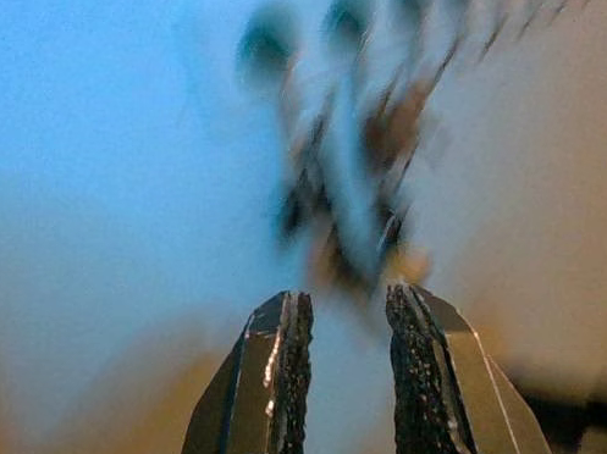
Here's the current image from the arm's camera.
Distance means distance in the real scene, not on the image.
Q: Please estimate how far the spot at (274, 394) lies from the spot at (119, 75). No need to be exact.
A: 9 centimeters
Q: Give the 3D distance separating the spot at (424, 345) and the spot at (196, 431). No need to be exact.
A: 4 centimeters
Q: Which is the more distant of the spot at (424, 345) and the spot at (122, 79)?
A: the spot at (122, 79)
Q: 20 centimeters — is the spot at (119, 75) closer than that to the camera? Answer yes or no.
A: yes
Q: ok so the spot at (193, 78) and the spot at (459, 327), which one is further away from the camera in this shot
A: the spot at (193, 78)
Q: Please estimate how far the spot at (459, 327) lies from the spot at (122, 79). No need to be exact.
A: 10 centimeters
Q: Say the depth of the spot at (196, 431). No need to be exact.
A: 7 centimeters
